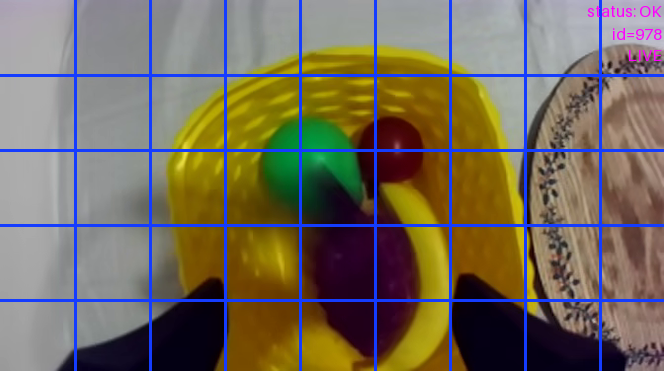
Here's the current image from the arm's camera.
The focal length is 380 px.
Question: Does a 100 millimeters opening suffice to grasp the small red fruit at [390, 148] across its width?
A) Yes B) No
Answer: A) Yes

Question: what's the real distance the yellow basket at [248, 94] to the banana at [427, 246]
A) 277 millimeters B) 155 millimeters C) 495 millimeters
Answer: B) 155 millimeters

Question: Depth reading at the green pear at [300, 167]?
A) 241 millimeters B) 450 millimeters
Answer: A) 241 millimeters

